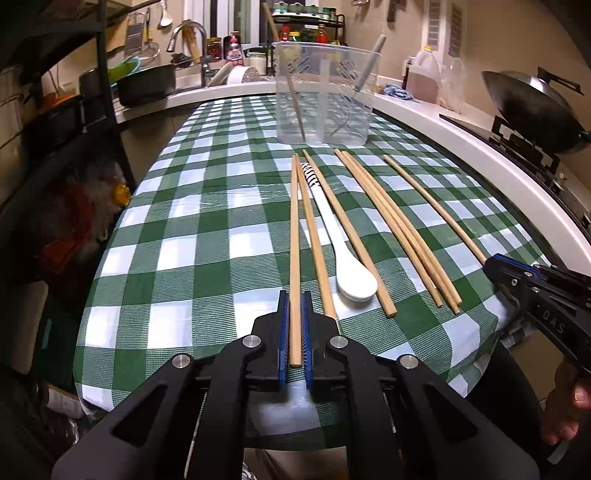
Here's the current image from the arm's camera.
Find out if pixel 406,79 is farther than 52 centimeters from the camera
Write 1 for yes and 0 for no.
1
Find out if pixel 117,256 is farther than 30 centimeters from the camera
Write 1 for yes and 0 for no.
0
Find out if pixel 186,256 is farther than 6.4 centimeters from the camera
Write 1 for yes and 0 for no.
1
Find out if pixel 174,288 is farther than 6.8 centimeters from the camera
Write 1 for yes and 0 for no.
1
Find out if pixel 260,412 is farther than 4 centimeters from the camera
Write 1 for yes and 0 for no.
1
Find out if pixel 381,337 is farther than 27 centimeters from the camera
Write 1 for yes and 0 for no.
0
